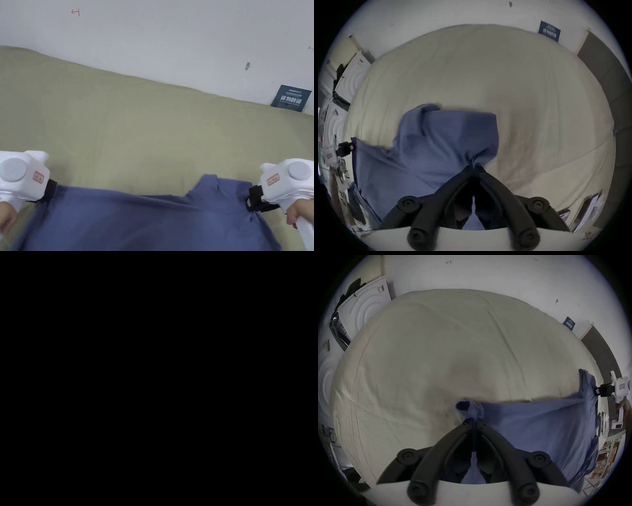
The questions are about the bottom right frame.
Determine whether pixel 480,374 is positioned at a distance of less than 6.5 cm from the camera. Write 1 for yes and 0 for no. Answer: 0
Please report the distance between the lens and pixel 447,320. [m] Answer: 0.204 m.
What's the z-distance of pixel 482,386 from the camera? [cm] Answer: 14.0 cm.
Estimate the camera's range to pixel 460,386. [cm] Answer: 13.6 cm.
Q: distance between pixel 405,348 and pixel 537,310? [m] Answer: 0.838 m.
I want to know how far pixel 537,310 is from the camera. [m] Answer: 0.460 m.
